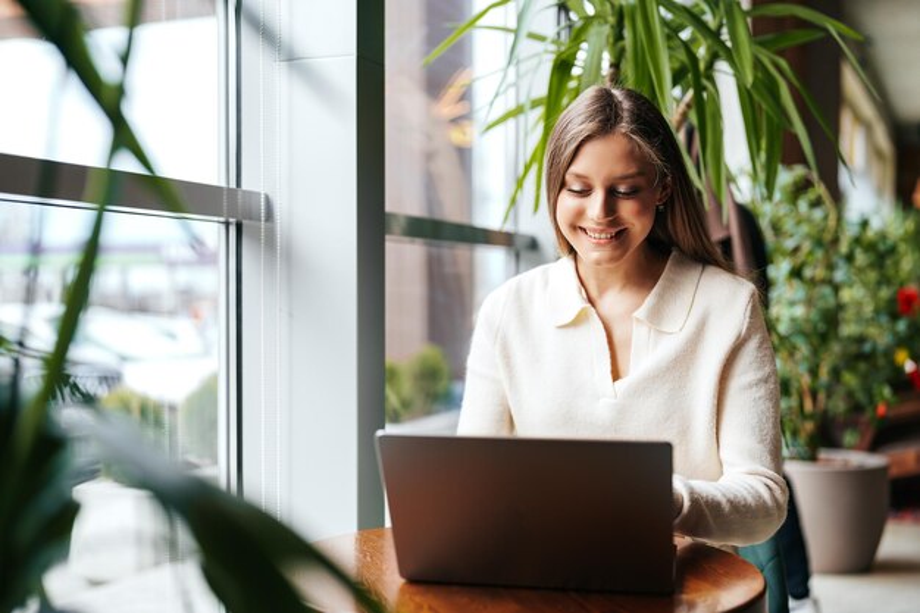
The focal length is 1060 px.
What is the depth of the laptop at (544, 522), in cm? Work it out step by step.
Edge pixels: (387, 507), (672, 518)
Real span ≈ 31.3 cm
Span in pixels = √((672 - 387)² + (518 - 507)²) = 285 px
Distance = focal length × real span / span in pixels = 1060 × 31.3 / 285 = 116.4 cm
